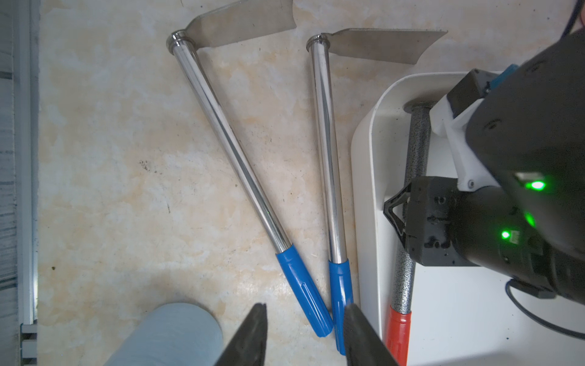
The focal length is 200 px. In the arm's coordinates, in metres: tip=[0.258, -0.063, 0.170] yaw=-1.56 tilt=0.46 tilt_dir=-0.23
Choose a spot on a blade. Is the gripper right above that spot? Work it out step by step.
Blade: at (382, 44)
Spot straight below the gripper: (282, 232)
Offset right in the image ≈ 0.114 m
Offset up in the image ≈ 0.198 m
Image right, in the arm's axes = (cos(yaw), sin(yaw)) = (cos(-1.56), sin(-1.56)) = (0.011, -1.000)
Image up, in the arm's axes = (-sin(yaw), cos(yaw)) = (1.000, 0.011)
Move = offset right · image right + offset up · image up = 0.114 · (0.011, -1.000) + 0.198 · (1.000, 0.011) = (0.199, -0.112) m
Target = tip + move = (0.258, -0.063) + (0.199, -0.112) = (0.457, -0.175) m
Distance to move = √(0.199² + (-0.112)²) = 0.228 m
Lined up (within 0.02 m)? 0.228 ≥ 0.02, so no
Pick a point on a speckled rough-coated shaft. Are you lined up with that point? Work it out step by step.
Speckled rough-coated shaft: at (419, 136)
Spot straight below the gripper: (282, 232)
Offset right in the image ≈ 0.144 m
Offset up in the image ≈ 0.098 m
Image right, in the arm's axes = (cos(yaw), sin(yaw)) = (cos(-1.56), sin(-1.56)) = (0.011, -1.000)
Image up, in the arm's axes = (-sin(yaw), cos(yaw)) = (1.000, 0.011)
Move = offset right · image right + offset up · image up = 0.144 · (0.011, -1.000) + 0.098 · (1.000, 0.011) = (0.100, -0.143) m
Target = tip + move = (0.258, -0.063) + (0.100, -0.143) = (0.358, -0.206) m
Distance to move = √(0.100² + (-0.143)²) = 0.174 m
Lined up (within 0.02 m)? 0.174 ≥ 0.02, so no
